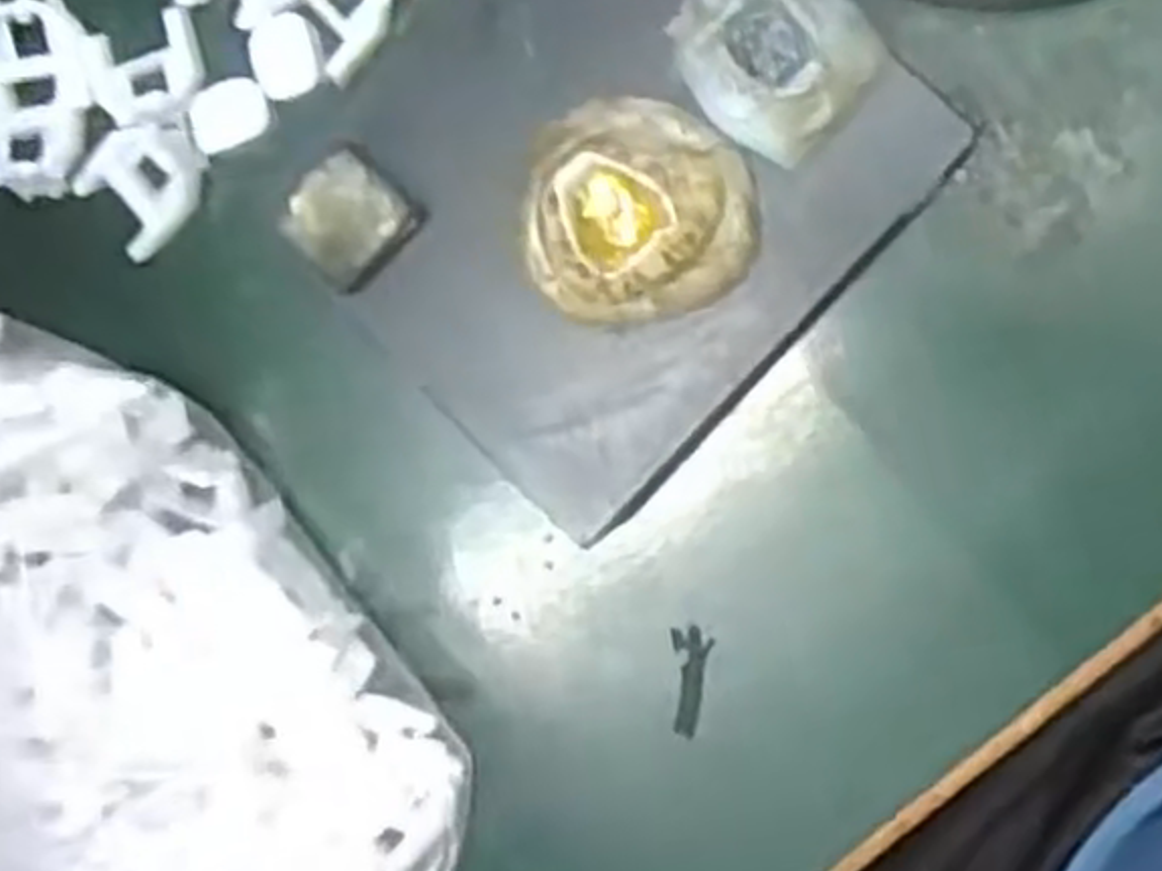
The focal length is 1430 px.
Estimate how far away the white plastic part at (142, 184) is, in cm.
29.0
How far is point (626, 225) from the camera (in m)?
0.247
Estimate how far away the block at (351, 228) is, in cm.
25.9
